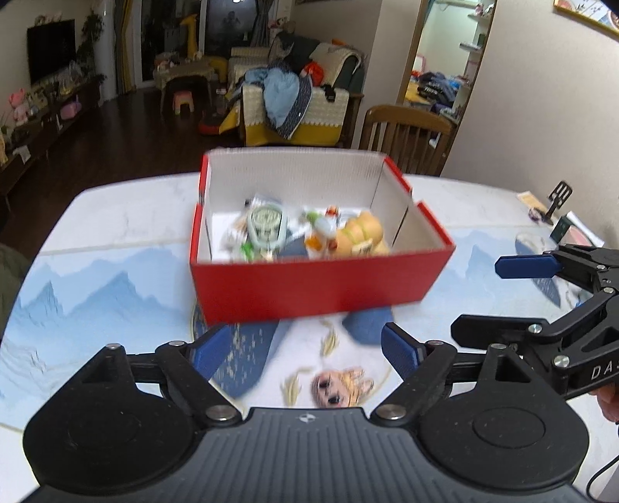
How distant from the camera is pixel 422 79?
308.2cm

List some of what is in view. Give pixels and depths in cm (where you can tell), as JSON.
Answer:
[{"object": "black phone stand", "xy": [557, 201]}, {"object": "printed mat", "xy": [97, 294], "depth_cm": 31.2}, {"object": "red shoebox", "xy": [310, 286], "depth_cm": 28.6}, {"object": "wooden chair", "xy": [406, 136]}, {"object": "yellow bread-shaped toy", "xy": [362, 234], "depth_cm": 34.8}, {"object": "pale green oval case", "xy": [267, 226], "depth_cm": 34.6}]

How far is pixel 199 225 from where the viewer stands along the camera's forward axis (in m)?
0.276

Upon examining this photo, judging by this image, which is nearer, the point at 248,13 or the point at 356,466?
the point at 356,466

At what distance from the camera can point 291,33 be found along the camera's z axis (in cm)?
318.0

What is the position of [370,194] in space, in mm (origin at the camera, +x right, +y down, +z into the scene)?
(110, -108, 482)

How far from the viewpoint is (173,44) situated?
321.1cm

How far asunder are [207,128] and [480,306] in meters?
2.427

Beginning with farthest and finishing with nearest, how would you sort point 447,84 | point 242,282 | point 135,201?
point 447,84
point 135,201
point 242,282

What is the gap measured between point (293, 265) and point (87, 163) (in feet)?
8.503

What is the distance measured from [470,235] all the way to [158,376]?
0.573 metres

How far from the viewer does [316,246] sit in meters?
0.379

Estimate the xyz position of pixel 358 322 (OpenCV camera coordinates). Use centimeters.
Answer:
(6.3, 7.9, 34.4)

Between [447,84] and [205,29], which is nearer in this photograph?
[447,84]

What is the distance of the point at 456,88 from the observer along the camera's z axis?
9.143 feet

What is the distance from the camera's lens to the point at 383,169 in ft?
1.443

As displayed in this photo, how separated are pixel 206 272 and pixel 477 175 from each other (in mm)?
1164

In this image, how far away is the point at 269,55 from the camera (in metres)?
3.231
